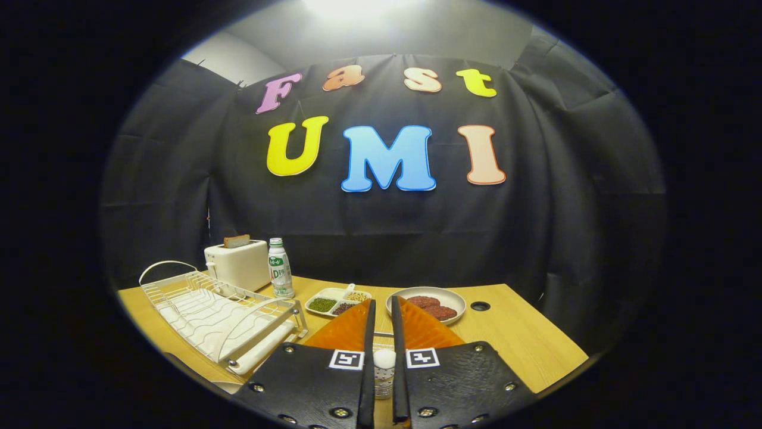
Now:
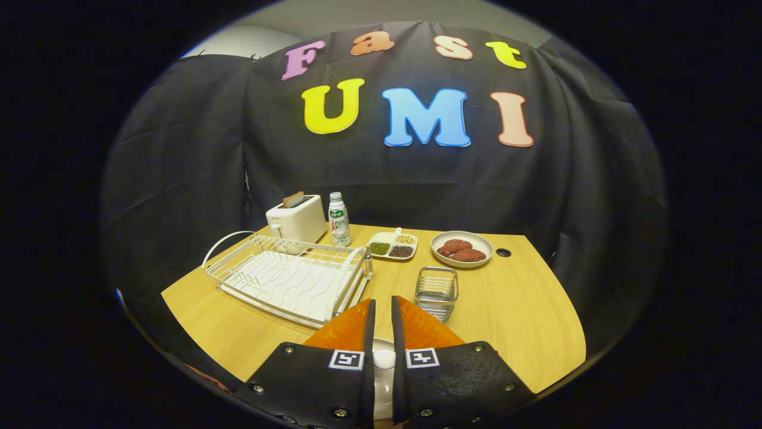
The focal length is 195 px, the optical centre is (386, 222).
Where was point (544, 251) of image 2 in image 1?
[530, 296]
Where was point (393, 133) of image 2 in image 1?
[351, 178]
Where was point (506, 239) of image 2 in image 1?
[483, 290]
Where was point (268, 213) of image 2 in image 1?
[206, 250]
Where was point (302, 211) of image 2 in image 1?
[240, 253]
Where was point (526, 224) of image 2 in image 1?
[505, 272]
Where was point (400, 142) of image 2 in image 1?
[359, 187]
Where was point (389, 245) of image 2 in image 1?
[336, 302]
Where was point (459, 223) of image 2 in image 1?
[424, 278]
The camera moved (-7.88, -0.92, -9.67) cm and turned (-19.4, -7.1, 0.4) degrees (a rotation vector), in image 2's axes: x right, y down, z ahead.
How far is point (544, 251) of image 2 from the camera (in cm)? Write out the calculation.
In image 1: (530, 296)
Lens distortion: too large to triangulate
Estimated depth ≈ 71.4 cm
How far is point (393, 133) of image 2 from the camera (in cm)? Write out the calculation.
In image 1: (351, 178)
Lens distortion: too large to triangulate
Estimated depth ≈ 70.6 cm
